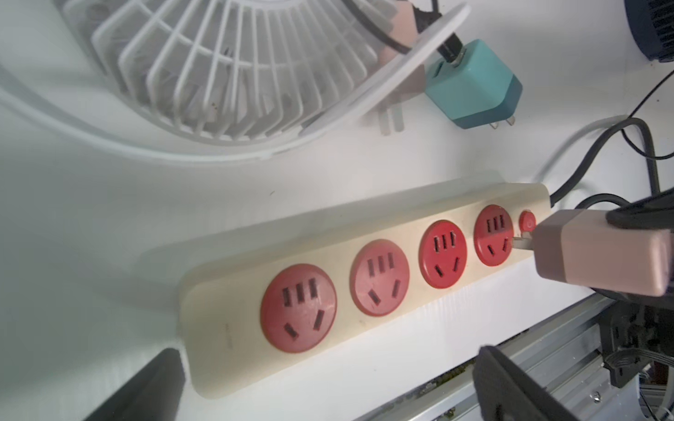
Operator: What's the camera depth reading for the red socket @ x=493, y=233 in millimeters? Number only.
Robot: 205
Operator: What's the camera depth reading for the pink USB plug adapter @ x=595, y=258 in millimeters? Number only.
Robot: 144
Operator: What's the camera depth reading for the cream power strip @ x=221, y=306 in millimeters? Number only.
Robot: 130
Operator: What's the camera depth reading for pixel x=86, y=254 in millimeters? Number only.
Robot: 129
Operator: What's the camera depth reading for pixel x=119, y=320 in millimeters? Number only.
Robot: 137
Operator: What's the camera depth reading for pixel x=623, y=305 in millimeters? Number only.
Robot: 335
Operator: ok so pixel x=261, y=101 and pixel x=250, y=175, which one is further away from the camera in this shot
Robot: pixel x=250, y=175
